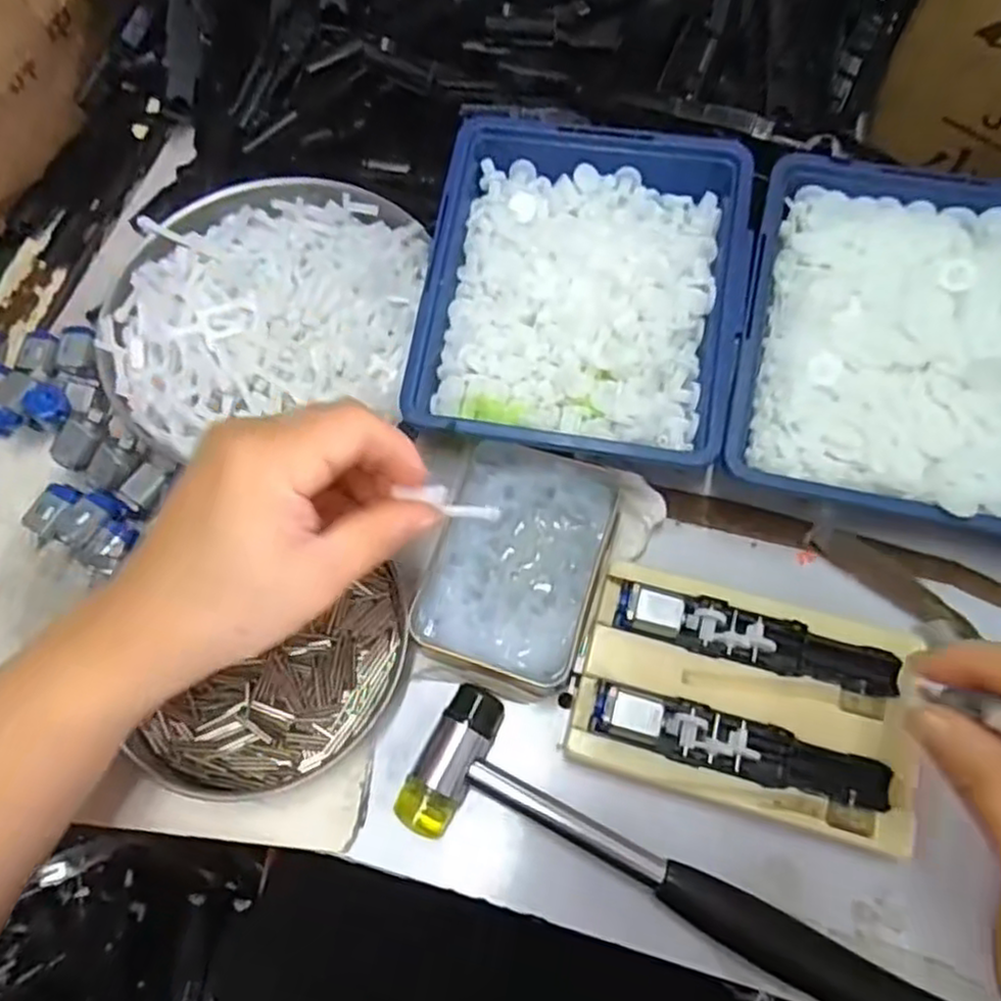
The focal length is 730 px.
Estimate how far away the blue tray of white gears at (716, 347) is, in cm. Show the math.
Edge pixels: (613, 129), (555, 450)
Physical size ≈ 15.7 cm
Apparent size = √((613 − 555)² + (450 − 129)²) = 326 px
Distance = focal length × physical size ÷ apparent size = 730 × 15.7 ÷ 326 = 35.2 cm
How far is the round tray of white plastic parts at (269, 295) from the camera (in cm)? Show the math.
Edge pixels: (97, 320), (415, 320)
Physical size ≈ 16.9 cm
Apparent size = 415 − 97 = 318 px
Distance = focal length × physical size ÷ apparent size = 730 × 16.9 ÷ 318 = 38.8 cm
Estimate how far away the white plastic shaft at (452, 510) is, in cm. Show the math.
Edge pixels: (399, 486), (495, 521)
Physical size ≈ 3.8 cm
Apparent size = √((495 − 399)² + (521 − 486)²) = 102 px
Distance = focal length × physical size ÷ apparent size = 730 × 3.8 ÷ 102 = 27.2 cm
